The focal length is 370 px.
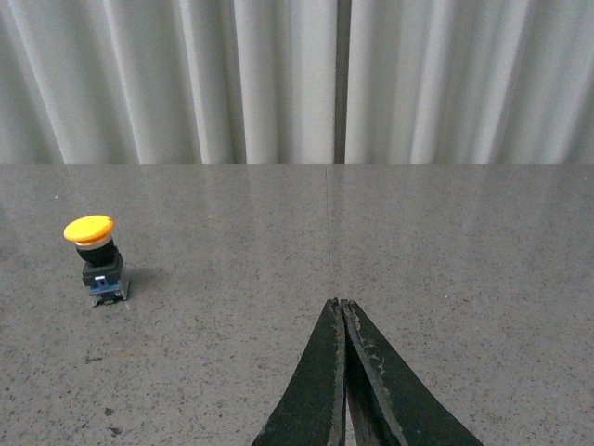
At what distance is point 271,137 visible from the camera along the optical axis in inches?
25.81

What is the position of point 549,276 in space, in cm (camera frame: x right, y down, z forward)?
(25.8, 5.0, 37.5)

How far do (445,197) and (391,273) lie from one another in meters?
0.216

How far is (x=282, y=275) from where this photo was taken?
0.379 m

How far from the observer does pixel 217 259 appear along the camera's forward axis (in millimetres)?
402

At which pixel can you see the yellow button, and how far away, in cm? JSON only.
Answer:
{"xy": [96, 258], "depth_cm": 31.6}

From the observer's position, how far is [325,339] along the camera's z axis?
80 mm

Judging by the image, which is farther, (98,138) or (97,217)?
(98,138)

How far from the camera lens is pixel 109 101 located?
0.639 metres

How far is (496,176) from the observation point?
1.977ft

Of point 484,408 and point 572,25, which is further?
point 572,25

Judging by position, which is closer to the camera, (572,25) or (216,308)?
(216,308)

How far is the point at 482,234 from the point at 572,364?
7.52 inches

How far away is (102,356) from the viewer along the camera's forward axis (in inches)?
11.45

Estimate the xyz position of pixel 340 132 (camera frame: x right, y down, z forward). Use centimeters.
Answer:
(7.6, -16.8, 65.4)

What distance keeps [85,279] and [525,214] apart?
20.52 inches

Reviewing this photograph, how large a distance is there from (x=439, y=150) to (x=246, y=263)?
44.7 cm

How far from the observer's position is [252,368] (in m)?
0.281
